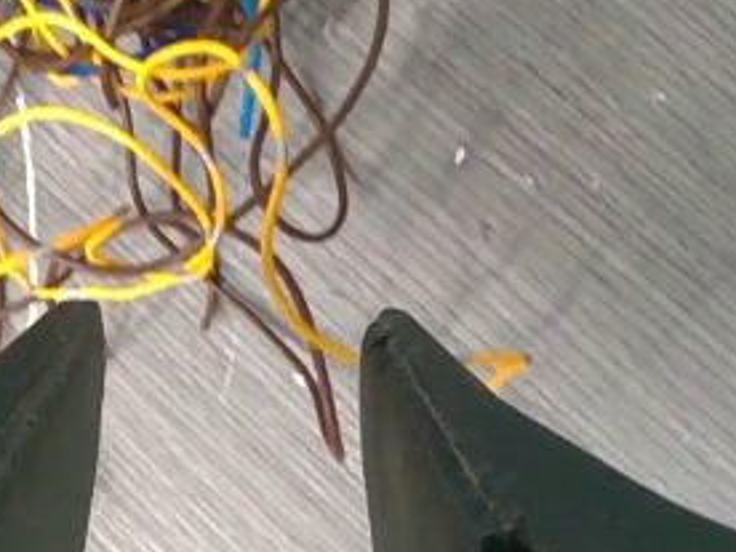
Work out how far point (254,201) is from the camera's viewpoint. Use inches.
9.1 inches
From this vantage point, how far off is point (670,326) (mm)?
214 millimetres
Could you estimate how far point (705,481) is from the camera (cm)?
22.1 centimetres
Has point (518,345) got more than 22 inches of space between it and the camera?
No
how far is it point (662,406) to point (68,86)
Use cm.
13.5 centimetres
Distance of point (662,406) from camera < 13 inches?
Yes
